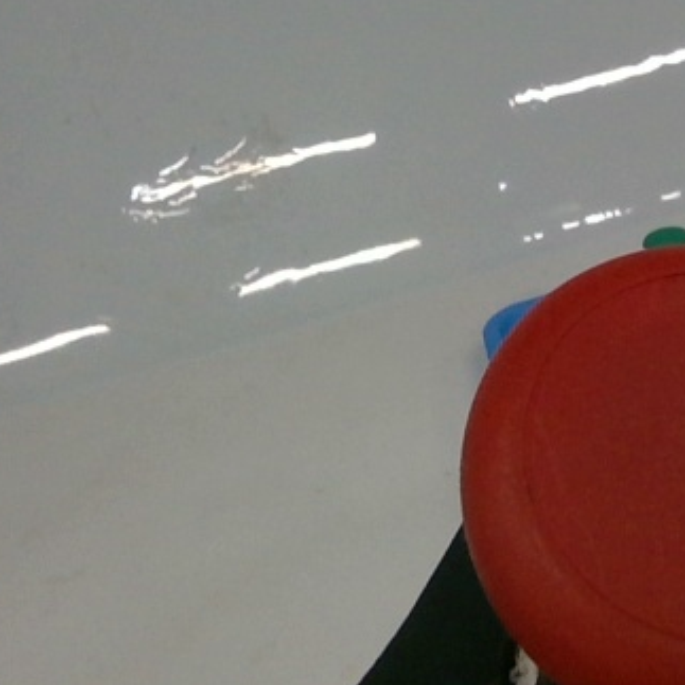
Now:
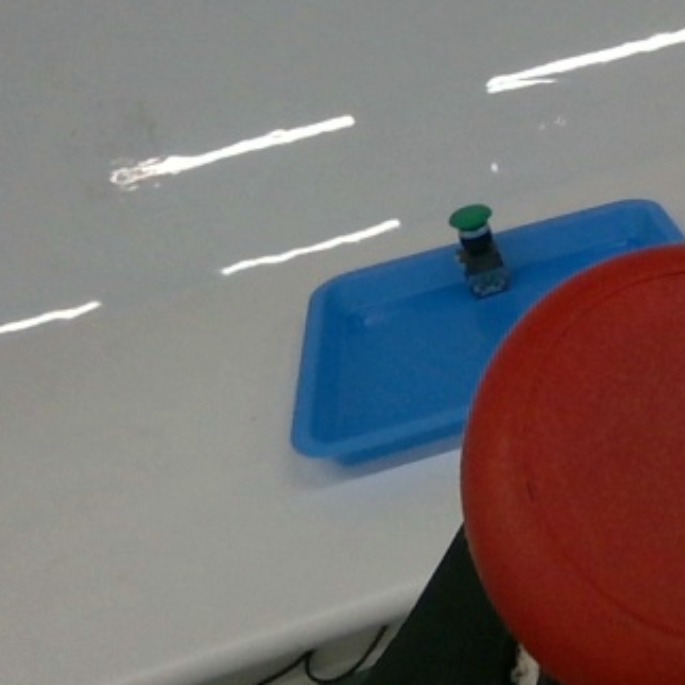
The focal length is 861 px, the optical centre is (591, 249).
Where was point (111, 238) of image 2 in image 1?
[232, 268]
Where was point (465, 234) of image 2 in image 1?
hidden
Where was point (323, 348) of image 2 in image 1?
hidden
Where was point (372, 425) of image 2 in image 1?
hidden
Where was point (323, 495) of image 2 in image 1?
hidden
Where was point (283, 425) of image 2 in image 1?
hidden
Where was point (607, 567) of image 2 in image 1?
on the gripper
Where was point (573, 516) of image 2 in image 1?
on the gripper
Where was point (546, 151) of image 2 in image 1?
out of view
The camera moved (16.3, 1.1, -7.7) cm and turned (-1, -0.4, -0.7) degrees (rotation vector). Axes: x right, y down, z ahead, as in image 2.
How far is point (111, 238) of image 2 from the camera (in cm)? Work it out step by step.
Match in image 1: (232, 268)
Lens distortion: small
Without the rotation = (232, 268) rotated by (1, 0.4, 0.7) degrees = (239, 249)
Shift in x = 239 - 111 = 128 px
Pixels from centre = 239 - 591 = -352 px
Depth = (focal length * move right - pixels from centre * move ahead) / shift = (861 * 16.3 - (-352) * (-7.7)) / 128 = (14034.3 - 2710.4) / 128 = 11323.9 / 128 = 88.5 cm
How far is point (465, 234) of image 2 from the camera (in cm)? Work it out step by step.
Match in image 1: hidden, so can't triangulate
Estimated depth ≈ 71.6 cm
